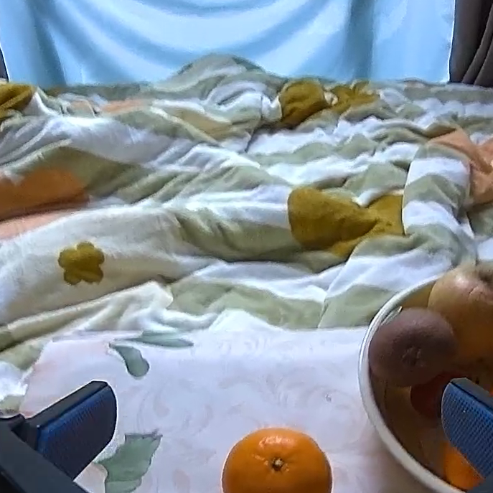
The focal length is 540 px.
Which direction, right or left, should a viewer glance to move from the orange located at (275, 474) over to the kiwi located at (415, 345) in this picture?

right

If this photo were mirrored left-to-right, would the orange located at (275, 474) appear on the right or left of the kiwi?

right

